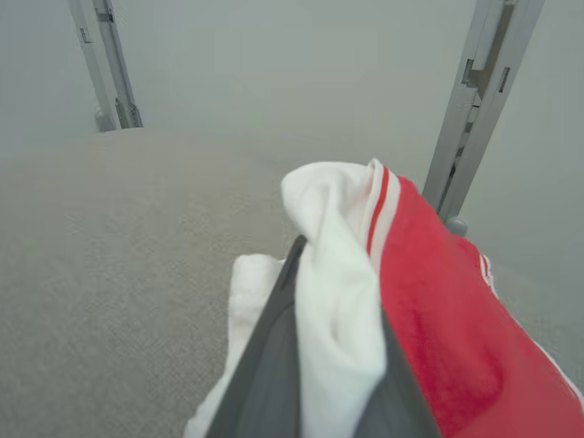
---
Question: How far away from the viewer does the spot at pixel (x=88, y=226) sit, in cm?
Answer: approx. 30.2 centimeters

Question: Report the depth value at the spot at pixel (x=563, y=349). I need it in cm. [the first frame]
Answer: approx. 21.6 centimeters

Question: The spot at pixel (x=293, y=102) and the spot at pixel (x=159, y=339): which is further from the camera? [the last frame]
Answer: the spot at pixel (x=293, y=102)

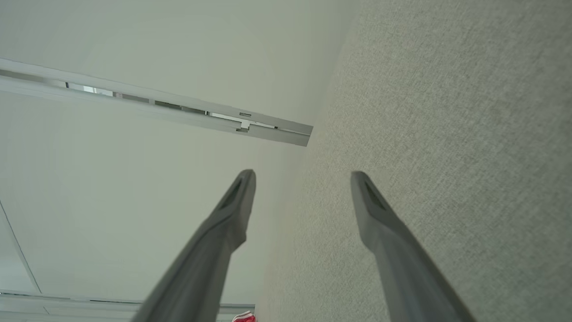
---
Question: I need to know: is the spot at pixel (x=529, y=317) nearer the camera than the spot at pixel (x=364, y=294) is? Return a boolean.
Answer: true

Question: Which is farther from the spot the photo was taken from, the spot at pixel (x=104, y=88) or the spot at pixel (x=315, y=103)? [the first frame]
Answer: the spot at pixel (x=104, y=88)

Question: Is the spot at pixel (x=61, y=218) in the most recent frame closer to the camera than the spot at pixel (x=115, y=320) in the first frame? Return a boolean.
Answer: false

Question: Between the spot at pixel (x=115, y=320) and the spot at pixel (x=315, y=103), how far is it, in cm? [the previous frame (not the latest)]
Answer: approx. 55.9 centimeters

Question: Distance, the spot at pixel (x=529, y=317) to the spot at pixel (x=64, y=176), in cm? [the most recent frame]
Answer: approx. 105.4 centimeters

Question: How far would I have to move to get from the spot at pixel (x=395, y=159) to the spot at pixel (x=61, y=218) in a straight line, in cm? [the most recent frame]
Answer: approx. 112.2 centimeters

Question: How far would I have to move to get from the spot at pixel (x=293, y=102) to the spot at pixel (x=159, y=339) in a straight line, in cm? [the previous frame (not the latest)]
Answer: approx. 58.7 centimeters

